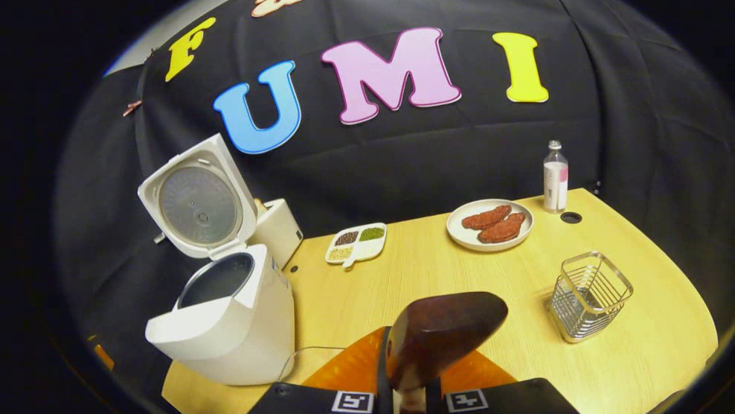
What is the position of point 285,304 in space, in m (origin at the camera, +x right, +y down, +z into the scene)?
(-0.161, 0.199, 0.394)

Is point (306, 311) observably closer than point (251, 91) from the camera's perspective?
Yes

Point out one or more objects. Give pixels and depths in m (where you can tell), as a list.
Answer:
- cooker [226,314]: 0.226 m
- wire chopstick holder [588,296]
- white box [278,230]: 0.630 m
- small bottle [555,176]: 0.418 m

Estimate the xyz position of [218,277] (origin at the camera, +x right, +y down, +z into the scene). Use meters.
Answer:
(-0.347, 0.167, 0.442)

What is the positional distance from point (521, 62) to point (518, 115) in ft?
0.71

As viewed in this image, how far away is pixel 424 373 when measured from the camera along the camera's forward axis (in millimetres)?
61

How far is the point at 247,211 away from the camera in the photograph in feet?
1.39

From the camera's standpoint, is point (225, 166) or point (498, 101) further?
point (498, 101)

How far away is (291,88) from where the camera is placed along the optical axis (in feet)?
1.99

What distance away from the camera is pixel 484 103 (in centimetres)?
58.4

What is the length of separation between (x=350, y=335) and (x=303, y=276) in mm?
250

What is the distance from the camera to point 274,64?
0.56 metres

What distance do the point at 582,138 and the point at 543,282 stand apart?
708 millimetres

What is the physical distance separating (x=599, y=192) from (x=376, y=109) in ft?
3.11

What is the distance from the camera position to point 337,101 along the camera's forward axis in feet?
2.06

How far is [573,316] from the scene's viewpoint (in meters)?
0.18

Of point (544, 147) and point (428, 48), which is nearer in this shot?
point (428, 48)

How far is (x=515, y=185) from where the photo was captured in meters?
0.68
